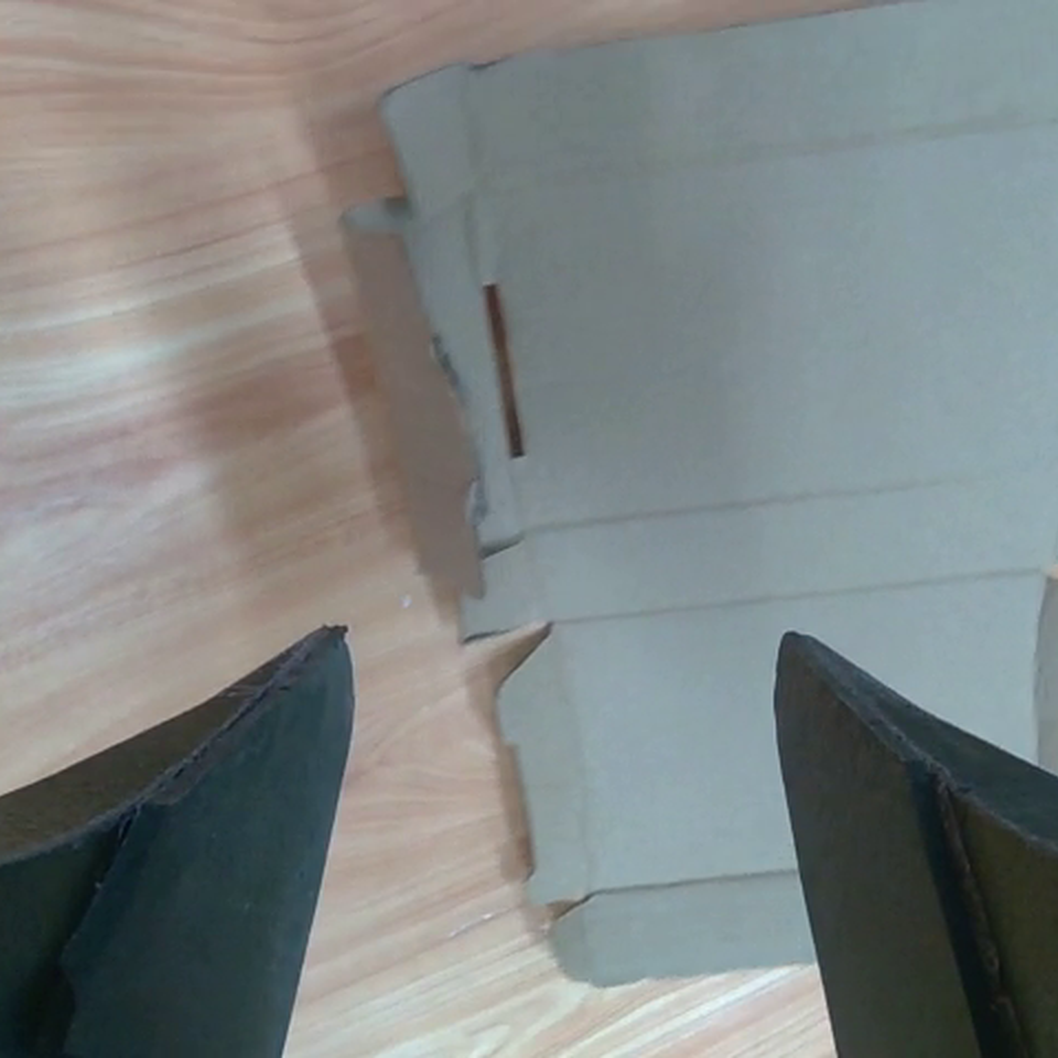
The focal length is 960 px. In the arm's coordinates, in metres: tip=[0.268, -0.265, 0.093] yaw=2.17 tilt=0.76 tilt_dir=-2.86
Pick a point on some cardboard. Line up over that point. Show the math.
Cardboard: at (816, 274)
Going straight down, the gripper lands at: (463, 548)
Offset right in the picture: about 0.076 m
Offset up in the picture: about 0.065 m
Picture right, in the arm's axes = (cos(yaw), sin(yaw)) = (cos(2.17), sin(2.17)) = (-0.564, 0.826)
Picture up, in the arm's axes = (-sin(yaw), cos(yaw)) = (-0.826, -0.564)
Move = offset right * picture right + offset up * picture up = 0.076 * (-0.564, 0.826) + 0.065 * (-0.826, -0.564) = (-0.097, 0.026) m
Goal = tip + move = (0.268, -0.265) + (-0.097, 0.026) = (0.171, -0.239) m
Length of the move = sqrt((-0.097)^2 + 0.026^2) = 0.100 m
Lined up before moving (within 0.02 m)? 0.100 >= 0.02, so no
